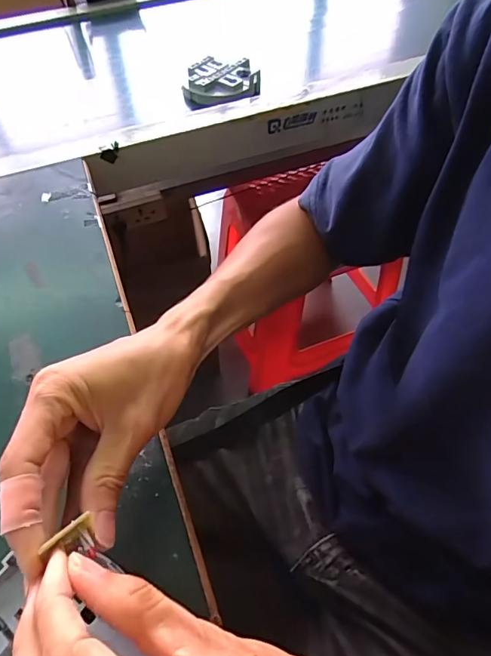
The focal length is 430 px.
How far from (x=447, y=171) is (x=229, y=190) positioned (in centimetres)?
66.2

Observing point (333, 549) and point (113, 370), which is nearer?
point (113, 370)

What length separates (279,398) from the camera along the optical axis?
1.657 feet

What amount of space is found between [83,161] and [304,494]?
44.5 centimetres

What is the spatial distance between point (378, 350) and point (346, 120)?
1.100 feet

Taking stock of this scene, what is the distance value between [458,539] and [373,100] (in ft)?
1.681

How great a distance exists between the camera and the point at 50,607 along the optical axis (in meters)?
0.158

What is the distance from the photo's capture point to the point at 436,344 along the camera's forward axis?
0.290 metres

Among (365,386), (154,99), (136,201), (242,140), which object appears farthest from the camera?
(154,99)

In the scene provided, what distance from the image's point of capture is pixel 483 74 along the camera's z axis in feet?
0.755

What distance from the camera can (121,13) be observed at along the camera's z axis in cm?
76.0

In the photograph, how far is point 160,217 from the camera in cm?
82.7

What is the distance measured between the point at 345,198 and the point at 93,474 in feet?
0.870

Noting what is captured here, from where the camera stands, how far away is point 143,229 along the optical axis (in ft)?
2.713

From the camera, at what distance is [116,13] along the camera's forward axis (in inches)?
29.71

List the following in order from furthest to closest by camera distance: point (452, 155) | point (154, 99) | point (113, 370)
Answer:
point (154, 99) > point (452, 155) > point (113, 370)

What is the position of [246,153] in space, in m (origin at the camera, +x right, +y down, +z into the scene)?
(0.000, -0.237, 0.583)

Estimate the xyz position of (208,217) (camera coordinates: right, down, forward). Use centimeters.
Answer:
(-13.2, -38.6, 148.8)

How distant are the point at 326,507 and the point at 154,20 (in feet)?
2.956

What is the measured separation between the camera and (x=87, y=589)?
170 mm

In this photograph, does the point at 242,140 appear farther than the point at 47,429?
Yes

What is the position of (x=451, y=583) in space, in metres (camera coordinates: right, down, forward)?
(0.159, 0.199, 0.361)

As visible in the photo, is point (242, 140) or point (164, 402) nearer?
point (164, 402)
